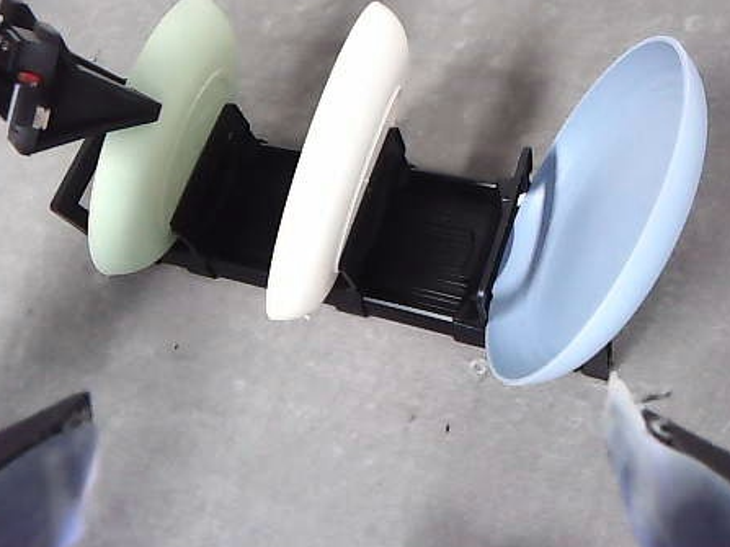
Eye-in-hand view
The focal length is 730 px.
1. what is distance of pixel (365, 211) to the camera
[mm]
490mm
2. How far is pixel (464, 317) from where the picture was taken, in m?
0.477m
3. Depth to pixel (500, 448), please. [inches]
18.1in
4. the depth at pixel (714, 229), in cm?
47.6cm
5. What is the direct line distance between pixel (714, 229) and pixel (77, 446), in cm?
45.2cm
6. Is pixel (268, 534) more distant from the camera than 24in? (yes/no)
no
